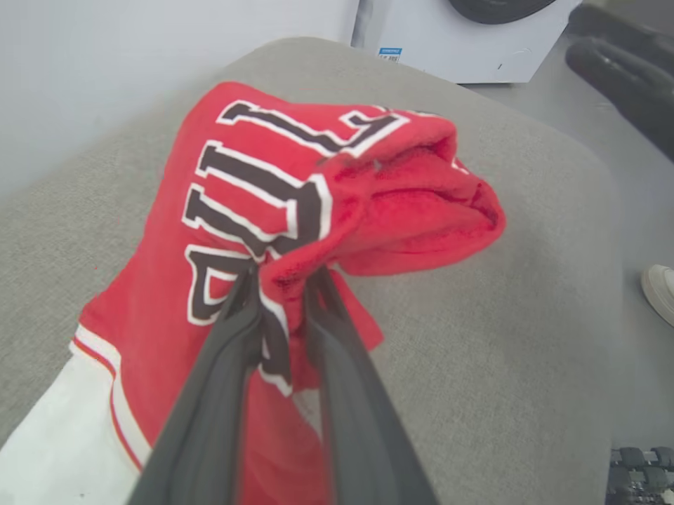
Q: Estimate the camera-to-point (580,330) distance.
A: Approx. 0.294 m
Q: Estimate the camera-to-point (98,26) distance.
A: Approx. 0.370 m
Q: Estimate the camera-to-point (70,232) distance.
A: Approx. 0.239 m
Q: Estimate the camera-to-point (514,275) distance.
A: Approx. 0.305 m
